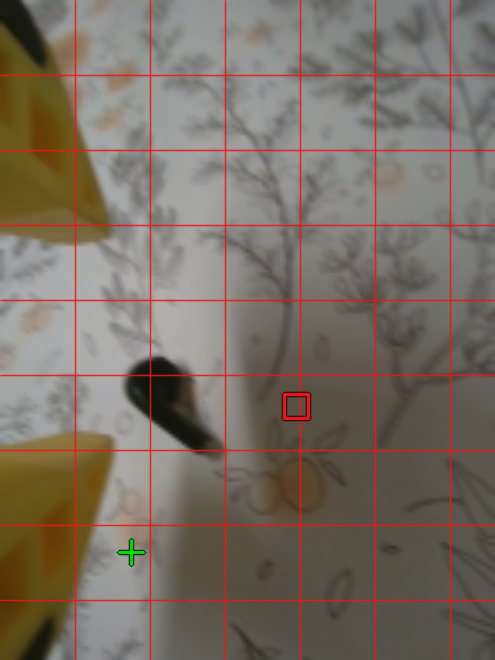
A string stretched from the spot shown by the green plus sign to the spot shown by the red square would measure 60 mm.
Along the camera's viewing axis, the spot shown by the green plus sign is 109 mm out.
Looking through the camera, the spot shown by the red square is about 107 mm away.
